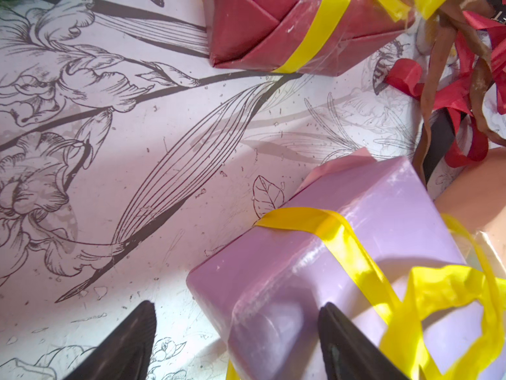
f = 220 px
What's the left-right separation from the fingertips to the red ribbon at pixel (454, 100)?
right by 24.9 centimetres

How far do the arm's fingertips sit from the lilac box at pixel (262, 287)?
1.7 centimetres

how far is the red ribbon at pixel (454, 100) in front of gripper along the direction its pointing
20.3 centimetres

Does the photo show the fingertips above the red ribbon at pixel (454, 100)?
no

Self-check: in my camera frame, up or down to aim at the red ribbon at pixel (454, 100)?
up

